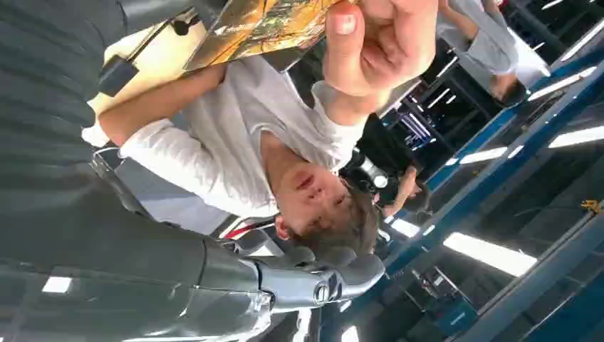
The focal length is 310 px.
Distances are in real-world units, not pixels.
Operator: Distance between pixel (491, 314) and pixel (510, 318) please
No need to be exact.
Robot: about 11 centimetres
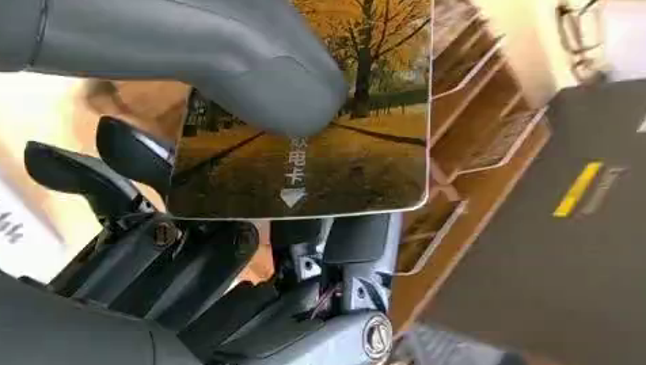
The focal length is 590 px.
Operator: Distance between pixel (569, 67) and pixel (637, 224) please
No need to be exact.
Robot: about 30 centimetres
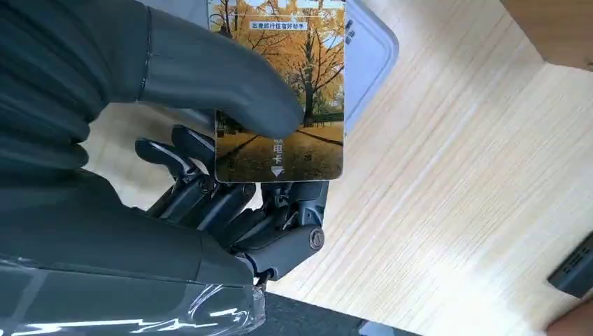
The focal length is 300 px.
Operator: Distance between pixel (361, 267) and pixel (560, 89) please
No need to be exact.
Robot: about 19 centimetres
